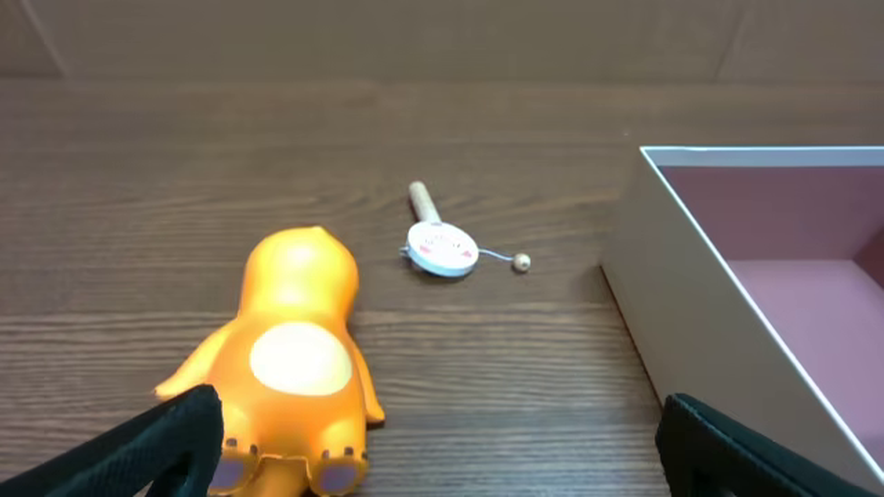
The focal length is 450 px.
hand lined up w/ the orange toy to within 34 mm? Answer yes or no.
No.

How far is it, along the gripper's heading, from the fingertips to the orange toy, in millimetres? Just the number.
60

